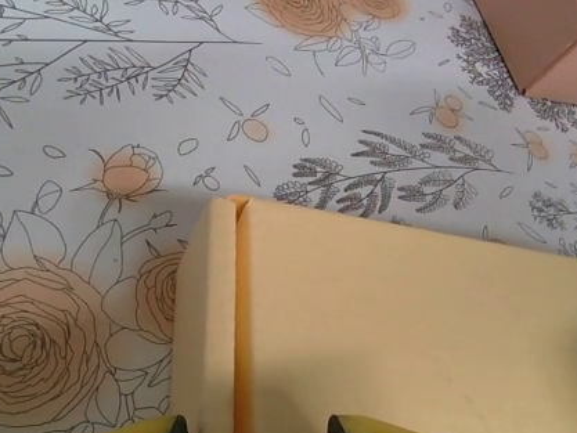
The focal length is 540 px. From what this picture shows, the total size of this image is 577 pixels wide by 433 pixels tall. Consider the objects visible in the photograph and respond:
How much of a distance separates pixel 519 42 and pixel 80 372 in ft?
0.78

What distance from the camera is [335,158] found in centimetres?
19.1

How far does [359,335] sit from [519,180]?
5.81 inches

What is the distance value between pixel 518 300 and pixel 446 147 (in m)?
0.10

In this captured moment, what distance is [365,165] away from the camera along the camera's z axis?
7.66 inches

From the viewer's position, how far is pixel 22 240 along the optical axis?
13.1 cm

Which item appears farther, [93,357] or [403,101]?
[403,101]

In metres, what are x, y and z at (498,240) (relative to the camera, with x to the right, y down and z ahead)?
(0.077, 0.009, 0.205)

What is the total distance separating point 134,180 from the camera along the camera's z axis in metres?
0.15

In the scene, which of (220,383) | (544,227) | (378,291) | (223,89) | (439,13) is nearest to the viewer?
(220,383)

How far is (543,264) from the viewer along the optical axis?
0.476 feet

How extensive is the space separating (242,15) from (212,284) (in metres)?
0.14

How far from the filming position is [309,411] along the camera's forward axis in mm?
97

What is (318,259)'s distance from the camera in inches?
4.55

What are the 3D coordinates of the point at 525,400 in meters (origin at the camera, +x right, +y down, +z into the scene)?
(0.052, 0.040, 0.119)

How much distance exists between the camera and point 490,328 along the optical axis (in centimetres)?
12.6

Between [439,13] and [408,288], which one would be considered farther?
[439,13]

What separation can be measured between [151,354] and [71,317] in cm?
2.2

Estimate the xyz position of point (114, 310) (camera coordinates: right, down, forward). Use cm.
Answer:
(-4.4, 2.4, 13.2)

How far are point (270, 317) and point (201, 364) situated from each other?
0.053 feet

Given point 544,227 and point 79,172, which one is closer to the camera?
point 79,172

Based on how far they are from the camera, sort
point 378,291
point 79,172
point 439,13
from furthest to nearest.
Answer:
point 439,13 → point 79,172 → point 378,291

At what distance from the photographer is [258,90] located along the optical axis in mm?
191
